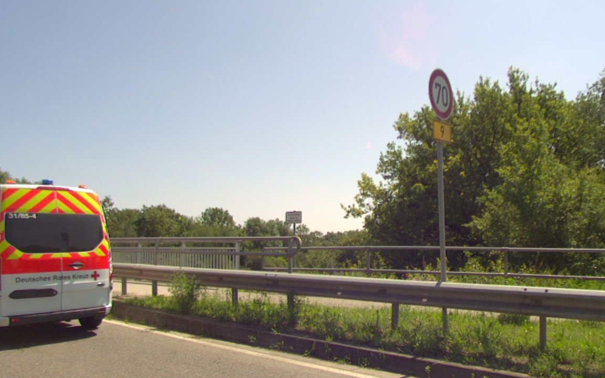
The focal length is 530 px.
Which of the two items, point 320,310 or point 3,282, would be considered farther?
point 320,310

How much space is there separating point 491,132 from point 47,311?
2354cm

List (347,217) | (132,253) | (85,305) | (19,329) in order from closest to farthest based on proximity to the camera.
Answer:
(19,329), (85,305), (132,253), (347,217)

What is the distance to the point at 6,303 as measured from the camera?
6.76m

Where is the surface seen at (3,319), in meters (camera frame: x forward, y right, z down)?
(6.76, -3.78, 1.61)

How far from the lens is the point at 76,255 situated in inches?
275

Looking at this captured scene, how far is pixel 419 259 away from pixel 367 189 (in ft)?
13.8

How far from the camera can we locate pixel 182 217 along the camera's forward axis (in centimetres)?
7727

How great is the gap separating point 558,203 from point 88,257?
15823mm

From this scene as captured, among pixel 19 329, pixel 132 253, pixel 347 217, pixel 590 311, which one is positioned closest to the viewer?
pixel 590 311

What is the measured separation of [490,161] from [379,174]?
642 centimetres

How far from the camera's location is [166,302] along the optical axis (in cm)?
1013

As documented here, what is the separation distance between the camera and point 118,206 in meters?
7.65

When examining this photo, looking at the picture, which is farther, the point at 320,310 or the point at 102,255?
the point at 320,310

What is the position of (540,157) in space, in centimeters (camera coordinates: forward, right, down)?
(1705, 785, -100)

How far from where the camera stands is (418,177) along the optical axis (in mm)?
29763

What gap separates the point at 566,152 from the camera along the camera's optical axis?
2662cm

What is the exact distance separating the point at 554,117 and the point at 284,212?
17741 mm

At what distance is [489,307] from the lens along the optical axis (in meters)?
5.65

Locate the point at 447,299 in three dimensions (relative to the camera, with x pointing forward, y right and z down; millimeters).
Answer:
(5985, 1697, 1248)

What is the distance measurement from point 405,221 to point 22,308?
19089mm

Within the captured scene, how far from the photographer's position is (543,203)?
15842 mm
